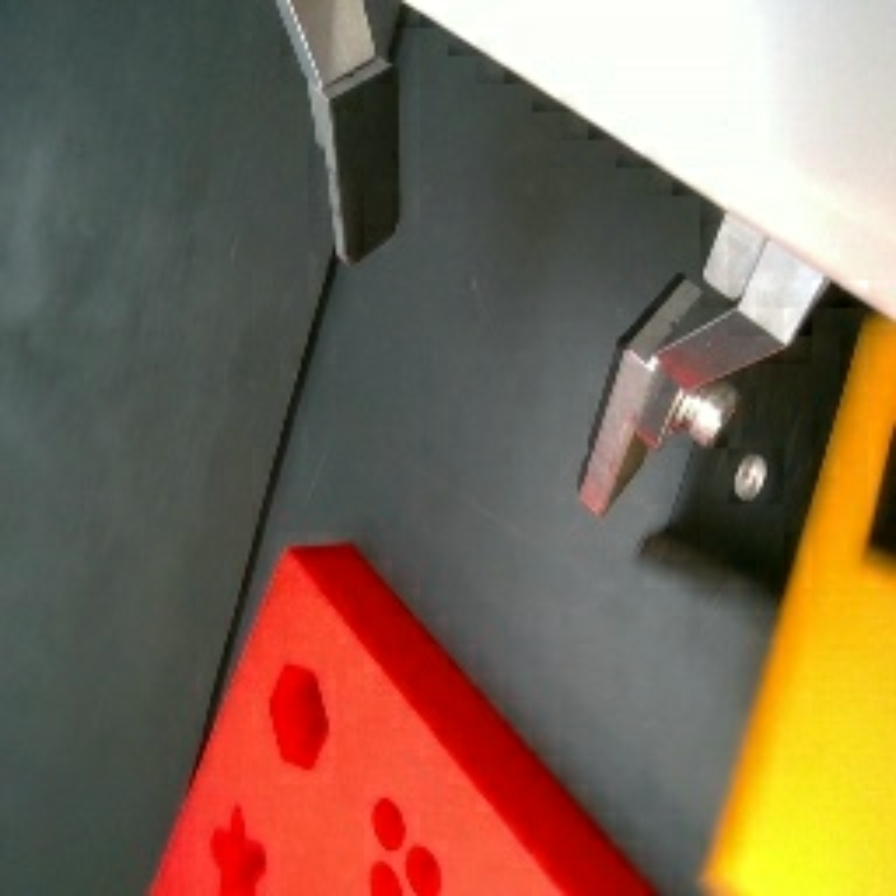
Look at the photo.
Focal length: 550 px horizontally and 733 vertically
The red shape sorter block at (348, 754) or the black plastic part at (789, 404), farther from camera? the red shape sorter block
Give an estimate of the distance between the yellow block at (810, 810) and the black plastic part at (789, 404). around 119 mm
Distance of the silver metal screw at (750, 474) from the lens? around 203 mm
